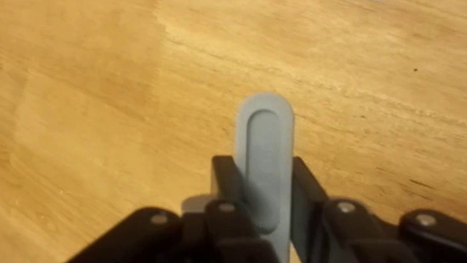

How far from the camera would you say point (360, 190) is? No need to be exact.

29 centimeters

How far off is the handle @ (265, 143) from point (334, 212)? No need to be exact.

4 centimeters

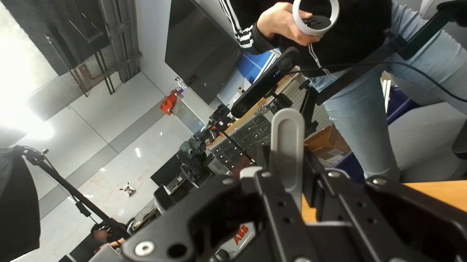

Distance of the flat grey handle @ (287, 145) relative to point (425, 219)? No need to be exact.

7 centimeters

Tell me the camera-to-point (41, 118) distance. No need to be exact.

482 centimeters

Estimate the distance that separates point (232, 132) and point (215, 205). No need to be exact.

263 centimeters

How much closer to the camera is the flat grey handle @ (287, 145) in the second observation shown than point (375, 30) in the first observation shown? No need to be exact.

13 centimeters

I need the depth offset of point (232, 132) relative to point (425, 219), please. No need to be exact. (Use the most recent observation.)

263 centimeters

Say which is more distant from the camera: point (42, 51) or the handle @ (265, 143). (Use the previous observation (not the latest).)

point (42, 51)

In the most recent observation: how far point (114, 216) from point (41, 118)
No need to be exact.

219 centimeters

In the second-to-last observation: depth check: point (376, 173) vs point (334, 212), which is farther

point (376, 173)

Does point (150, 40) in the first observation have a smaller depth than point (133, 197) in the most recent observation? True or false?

true

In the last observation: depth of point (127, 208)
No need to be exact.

487 centimeters

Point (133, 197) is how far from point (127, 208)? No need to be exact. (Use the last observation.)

21 centimeters

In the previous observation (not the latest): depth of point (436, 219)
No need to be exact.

13 centimeters

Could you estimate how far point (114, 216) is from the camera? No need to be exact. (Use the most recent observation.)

481 centimeters

